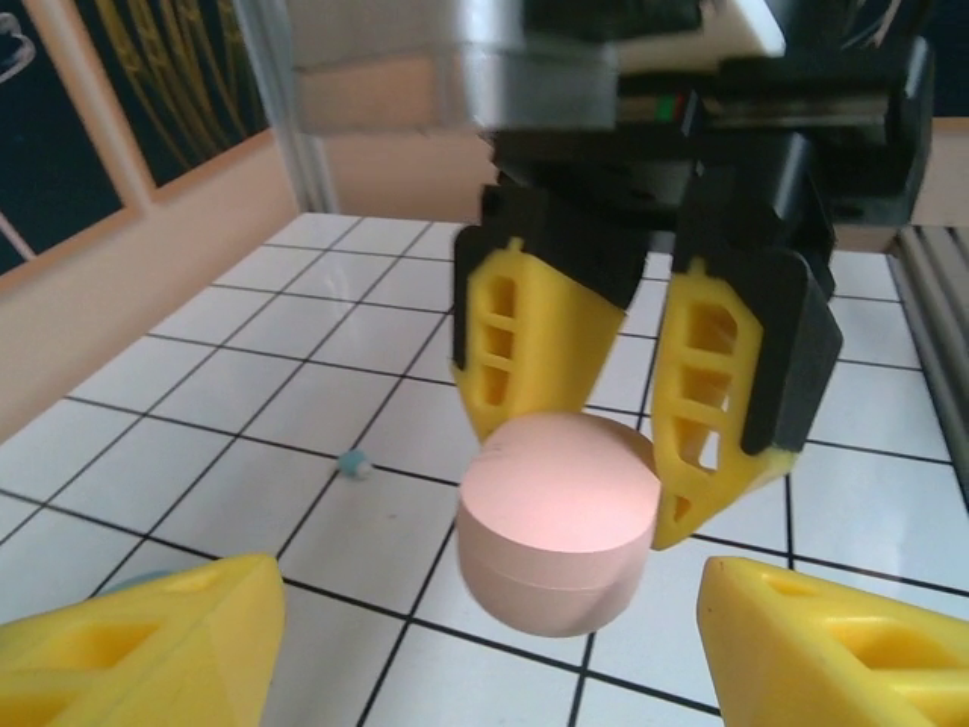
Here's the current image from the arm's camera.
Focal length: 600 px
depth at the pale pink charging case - 119 mm
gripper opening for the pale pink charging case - 37 mm
